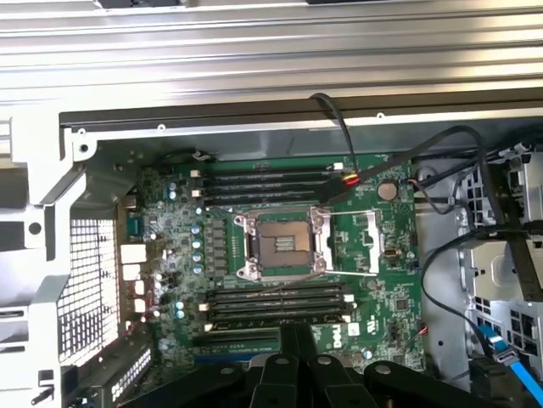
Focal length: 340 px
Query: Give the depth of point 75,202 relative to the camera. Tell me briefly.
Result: Close to 0.226 m.
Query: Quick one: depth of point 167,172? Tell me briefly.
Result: Around 0.356 m.
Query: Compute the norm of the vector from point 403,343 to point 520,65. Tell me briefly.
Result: About 0.345 m apart.
